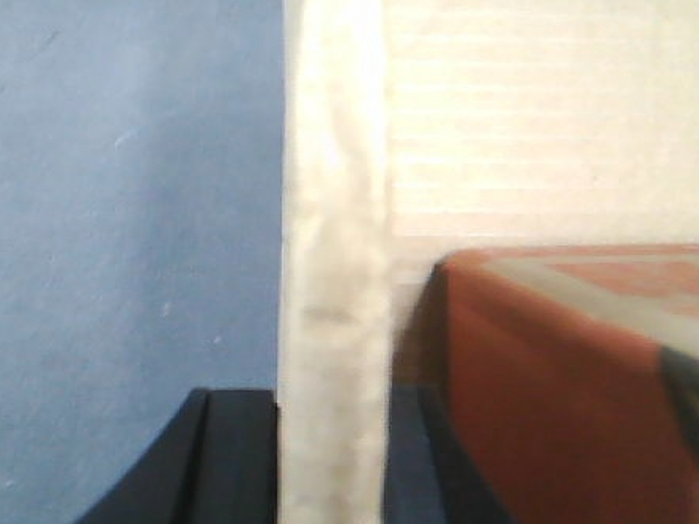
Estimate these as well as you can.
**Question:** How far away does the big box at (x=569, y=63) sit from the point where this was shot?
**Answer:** Roughly 26.0 cm.

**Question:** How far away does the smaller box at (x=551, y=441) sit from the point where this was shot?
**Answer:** Roughly 16.1 cm.

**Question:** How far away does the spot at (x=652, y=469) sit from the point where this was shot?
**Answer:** Roughly 12.9 cm.

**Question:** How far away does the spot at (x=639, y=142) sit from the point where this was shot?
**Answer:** Roughly 26.4 cm.

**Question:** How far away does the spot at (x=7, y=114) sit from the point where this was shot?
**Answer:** Roughly 58.7 cm.

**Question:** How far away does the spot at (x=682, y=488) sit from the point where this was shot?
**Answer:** Roughly 12.3 cm.

